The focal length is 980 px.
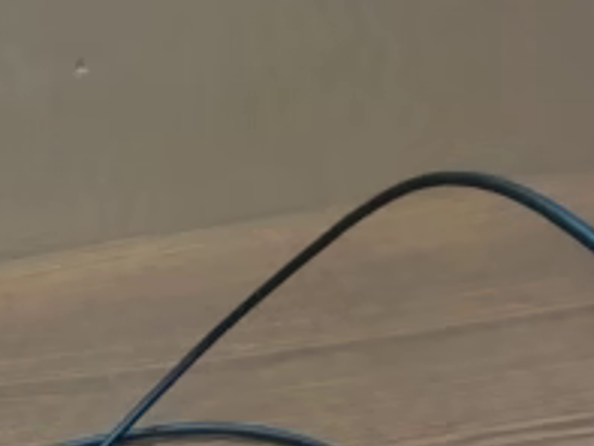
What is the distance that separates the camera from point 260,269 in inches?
22.83

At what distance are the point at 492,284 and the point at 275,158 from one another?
164mm

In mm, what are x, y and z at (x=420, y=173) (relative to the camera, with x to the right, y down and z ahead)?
(74, -31, 666)

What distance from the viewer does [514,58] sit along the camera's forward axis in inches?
25.71

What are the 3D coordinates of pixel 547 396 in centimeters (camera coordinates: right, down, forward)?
(10.3, 7.5, 45.1)

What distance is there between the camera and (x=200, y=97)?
0.614 m

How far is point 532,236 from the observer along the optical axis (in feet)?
1.944

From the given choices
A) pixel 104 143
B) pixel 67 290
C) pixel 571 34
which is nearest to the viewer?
pixel 67 290

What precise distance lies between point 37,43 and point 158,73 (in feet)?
0.248

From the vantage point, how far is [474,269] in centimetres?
56.2

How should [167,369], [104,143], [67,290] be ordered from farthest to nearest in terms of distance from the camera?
[104,143] → [67,290] → [167,369]

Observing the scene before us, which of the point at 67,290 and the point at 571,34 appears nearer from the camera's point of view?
the point at 67,290

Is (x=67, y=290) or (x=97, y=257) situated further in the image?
(x=97, y=257)

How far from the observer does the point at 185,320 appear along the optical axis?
527mm

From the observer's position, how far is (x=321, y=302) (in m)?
0.537

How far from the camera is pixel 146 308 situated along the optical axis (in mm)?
545

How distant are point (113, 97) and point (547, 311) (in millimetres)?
273

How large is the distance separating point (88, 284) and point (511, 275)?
0.764 feet

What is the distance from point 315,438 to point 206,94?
0.260 meters

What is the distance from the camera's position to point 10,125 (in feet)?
1.936

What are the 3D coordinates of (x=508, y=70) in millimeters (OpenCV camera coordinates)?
(123, -92, 655)

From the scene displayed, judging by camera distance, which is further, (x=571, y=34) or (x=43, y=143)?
(x=571, y=34)

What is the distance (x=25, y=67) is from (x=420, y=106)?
0.246 meters
